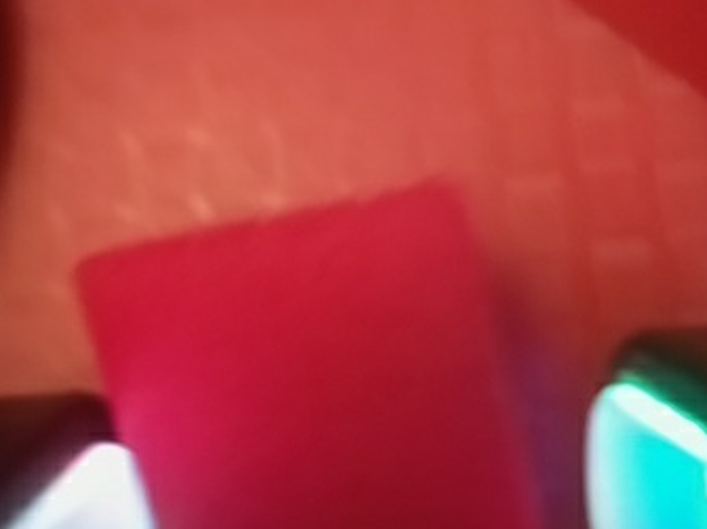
depth of the point at (207, 405): 7 centimetres.
camera depth of the point at (359, 464): 7 centimetres.
the point at (30, 300) camera range: 8 centimetres.
